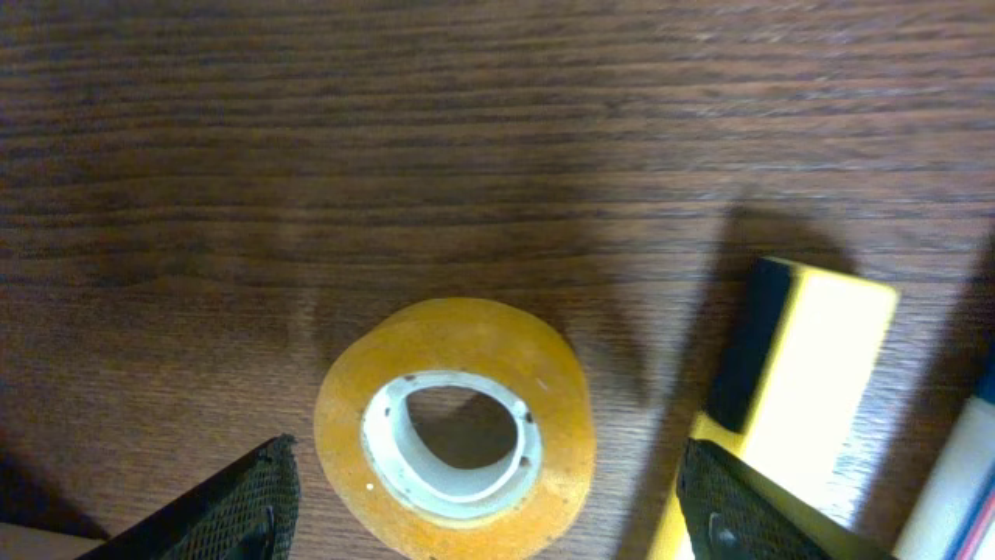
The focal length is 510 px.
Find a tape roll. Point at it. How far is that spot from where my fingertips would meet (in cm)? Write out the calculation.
Where the fingertips would meet: at (491, 463), depth ≈ 9.5 cm
Tape roll: at (453, 336), depth ≈ 9.5 cm
Forward = object depth − fingertip depth = 9.5 − 9.5 = 0.0 cm
Right of the fingertips ≈ -0.7 cm
Down from the fingertips ≈ -2.4 cm
Distance = √(forward² + right² + down²) = √(0.0² + (-0.7)² + (-2.4)²) = 2.5 cm
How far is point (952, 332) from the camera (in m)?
0.099
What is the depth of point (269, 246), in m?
0.116
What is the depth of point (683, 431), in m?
0.111
